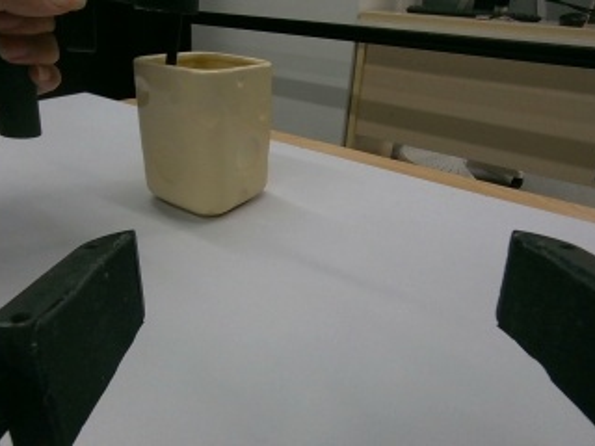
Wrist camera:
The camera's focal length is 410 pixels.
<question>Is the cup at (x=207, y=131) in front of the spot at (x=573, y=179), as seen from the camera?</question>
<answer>Yes.</answer>
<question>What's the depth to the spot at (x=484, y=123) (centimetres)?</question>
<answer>132.4 centimetres.</answer>
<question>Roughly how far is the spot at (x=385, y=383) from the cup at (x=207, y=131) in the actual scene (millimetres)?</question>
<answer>190 millimetres.</answer>
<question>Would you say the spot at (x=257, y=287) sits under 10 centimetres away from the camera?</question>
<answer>No.</answer>
